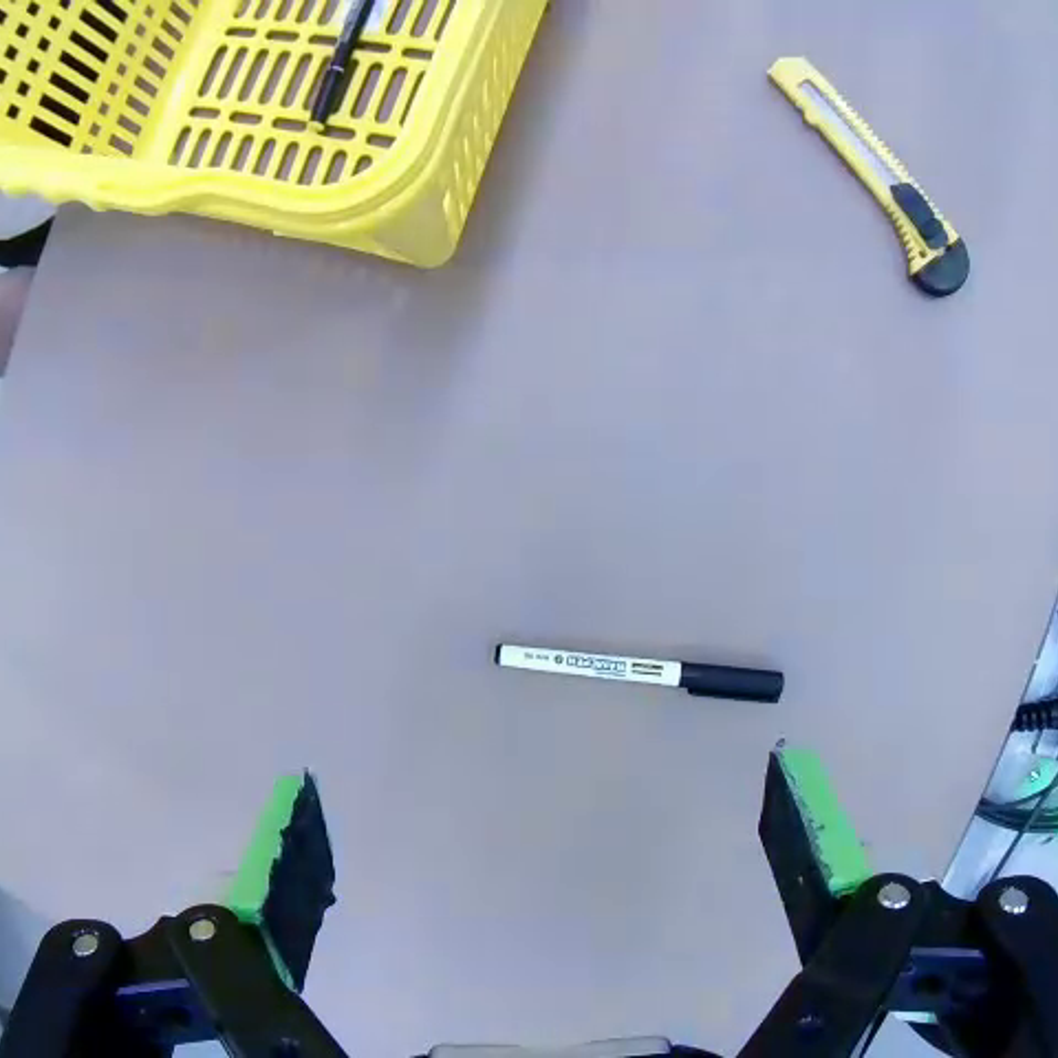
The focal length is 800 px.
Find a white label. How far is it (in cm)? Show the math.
Position in the image: (571, 662)
Edge pixels: (499, 654), (678, 675)
Size in pixels = √((678 − 499)² + (675 − 654)²) = 180 px
Real size ≈ 8.6 cm
Distance = focal length × real size / size in pixels = 800 × 8.6 / 180 = 38.2 cm
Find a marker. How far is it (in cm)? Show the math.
Position in the image: (708, 682)
Edge pixels: (494, 658), (781, 688)
Size in pixels = √((781 − 494)² + (688 − 658)²) = 289 px
Real size ≈ 13.8 cm
Distance = focal length × real size / size in pixels = 800 × 13.8 / 289 = 38.2 cm
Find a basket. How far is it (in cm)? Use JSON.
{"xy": [106, 104], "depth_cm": 33.0}
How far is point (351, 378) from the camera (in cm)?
37.8
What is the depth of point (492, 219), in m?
0.366
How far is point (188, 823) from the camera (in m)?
0.404
